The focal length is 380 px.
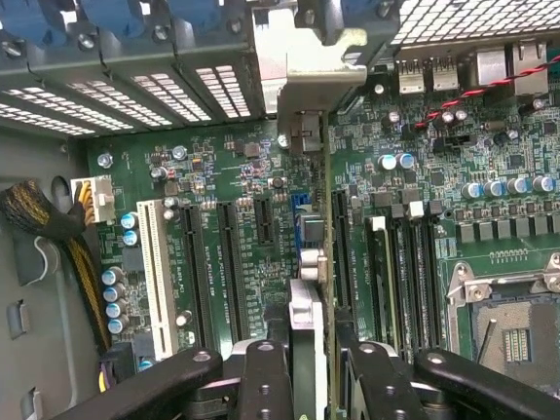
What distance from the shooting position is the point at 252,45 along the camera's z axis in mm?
106

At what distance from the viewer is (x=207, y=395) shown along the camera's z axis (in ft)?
0.319

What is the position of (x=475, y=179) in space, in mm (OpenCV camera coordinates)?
(112, -17, 215)

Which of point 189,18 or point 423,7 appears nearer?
point 189,18

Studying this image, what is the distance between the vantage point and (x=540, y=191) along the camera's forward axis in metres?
0.216

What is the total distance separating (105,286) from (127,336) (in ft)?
0.106

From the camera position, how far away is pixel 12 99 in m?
0.126

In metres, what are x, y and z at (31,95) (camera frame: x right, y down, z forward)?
(-0.081, -0.037, 0.124)

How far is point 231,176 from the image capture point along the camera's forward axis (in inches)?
8.52

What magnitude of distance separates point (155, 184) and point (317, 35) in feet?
0.462

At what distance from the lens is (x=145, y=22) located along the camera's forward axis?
0.101 metres

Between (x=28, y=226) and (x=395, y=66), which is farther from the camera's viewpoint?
(x=395, y=66)

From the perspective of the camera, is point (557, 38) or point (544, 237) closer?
point (557, 38)

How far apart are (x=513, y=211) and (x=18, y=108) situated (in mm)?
243

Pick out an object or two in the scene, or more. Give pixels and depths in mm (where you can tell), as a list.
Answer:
- thin green gpu card [328,249]
- green motherboard [218,180]: 216 mm

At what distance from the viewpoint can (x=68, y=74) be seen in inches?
4.36

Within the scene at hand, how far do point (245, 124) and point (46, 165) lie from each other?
10.3 centimetres

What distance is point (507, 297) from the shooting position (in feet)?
0.711
